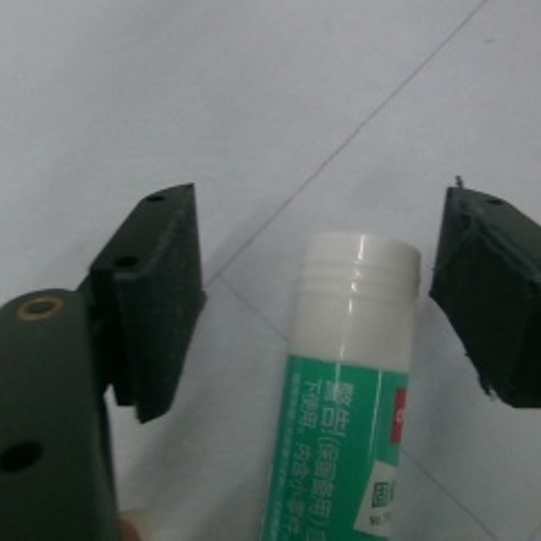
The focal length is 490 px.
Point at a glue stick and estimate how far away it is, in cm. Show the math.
Pixel: (350, 382)
Endpoints: (285, 383), (406, 397)
Apparent size = sqrt((406 - 285)**2 + (397 - 383)**2) = 122 px
Real size ~ 2.4 cm
Distance = focal length * real size / apparent size = 490 * 2.4 / 122 = 9.6 cm
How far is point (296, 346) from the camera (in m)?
0.096
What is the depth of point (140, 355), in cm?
7.6
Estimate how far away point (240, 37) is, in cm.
13.0
